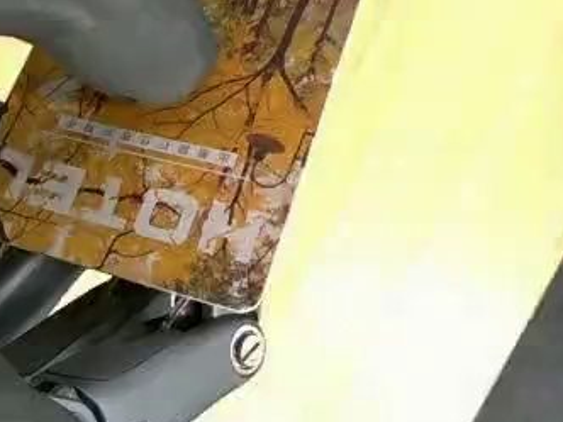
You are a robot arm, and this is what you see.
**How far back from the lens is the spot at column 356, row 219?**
40.8 cm

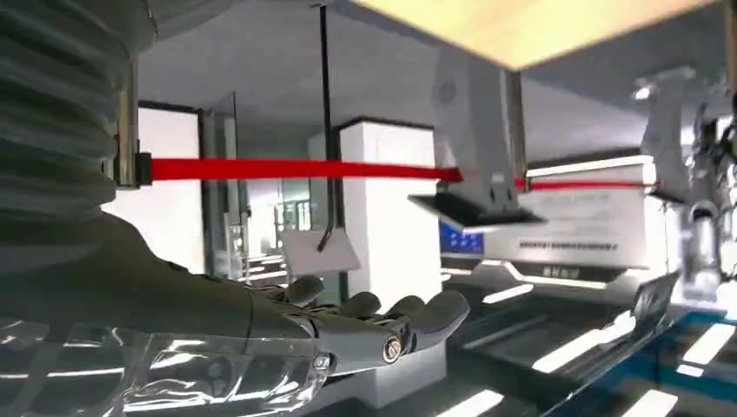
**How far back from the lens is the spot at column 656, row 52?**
240.8 cm

